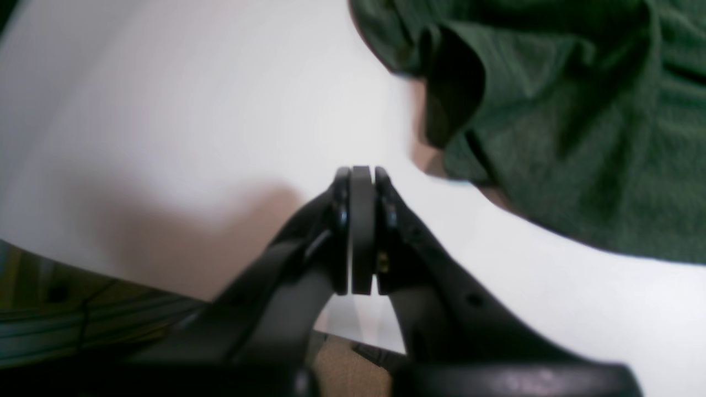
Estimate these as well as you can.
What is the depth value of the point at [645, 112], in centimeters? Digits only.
14.2
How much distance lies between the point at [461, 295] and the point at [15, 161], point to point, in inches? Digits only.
14.0
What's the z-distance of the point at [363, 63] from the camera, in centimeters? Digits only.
18.5
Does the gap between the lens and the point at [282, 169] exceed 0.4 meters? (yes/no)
no
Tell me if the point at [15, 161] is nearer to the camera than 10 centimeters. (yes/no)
no
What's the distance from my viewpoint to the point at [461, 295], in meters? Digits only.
0.062
